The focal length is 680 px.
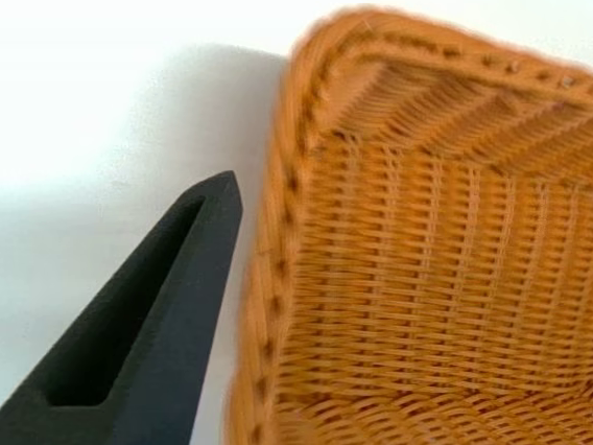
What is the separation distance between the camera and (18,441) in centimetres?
7.6

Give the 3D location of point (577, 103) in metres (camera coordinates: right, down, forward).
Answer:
(0.109, -0.046, 0.246)

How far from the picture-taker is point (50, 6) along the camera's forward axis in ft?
0.85

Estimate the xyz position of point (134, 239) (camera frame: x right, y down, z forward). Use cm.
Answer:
(-6.1, 0.7, 28.1)

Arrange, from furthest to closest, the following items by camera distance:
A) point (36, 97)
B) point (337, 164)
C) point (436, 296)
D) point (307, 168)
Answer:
point (436, 296), point (337, 164), point (36, 97), point (307, 168)

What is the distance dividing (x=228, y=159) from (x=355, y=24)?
0.325 ft

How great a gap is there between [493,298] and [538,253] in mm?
36

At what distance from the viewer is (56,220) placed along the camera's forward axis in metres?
0.27

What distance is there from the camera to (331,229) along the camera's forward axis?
0.30 metres

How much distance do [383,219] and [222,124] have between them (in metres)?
0.08

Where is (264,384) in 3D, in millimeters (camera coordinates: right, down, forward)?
(-9, 49, 211)

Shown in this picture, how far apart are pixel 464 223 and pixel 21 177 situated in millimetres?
186

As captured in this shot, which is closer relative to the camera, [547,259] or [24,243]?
[24,243]

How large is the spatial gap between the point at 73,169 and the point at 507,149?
17.9 centimetres

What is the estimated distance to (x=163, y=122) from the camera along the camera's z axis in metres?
0.28

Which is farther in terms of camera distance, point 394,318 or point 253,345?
point 394,318

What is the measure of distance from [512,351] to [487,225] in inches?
2.80

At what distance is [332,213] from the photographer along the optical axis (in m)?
0.29

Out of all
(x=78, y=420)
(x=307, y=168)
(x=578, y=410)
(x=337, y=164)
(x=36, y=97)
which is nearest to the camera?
(x=78, y=420)

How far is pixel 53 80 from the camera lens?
26.4 centimetres

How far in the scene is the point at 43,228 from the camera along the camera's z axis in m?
0.27

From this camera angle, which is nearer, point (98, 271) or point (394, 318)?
point (98, 271)

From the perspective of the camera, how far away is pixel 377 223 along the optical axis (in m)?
0.30
